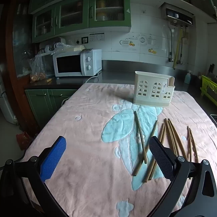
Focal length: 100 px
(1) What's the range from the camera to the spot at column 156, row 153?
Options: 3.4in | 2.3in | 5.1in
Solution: 3.4in
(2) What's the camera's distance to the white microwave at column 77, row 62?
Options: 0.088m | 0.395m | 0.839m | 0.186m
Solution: 0.839m
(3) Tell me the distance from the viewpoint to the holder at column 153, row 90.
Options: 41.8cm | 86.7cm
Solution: 41.8cm
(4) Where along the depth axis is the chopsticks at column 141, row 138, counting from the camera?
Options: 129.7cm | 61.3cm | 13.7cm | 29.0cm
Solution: 29.0cm
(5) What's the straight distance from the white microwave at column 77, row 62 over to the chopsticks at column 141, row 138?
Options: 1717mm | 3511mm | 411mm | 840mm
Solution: 840mm
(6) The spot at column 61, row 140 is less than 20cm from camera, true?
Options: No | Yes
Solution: Yes
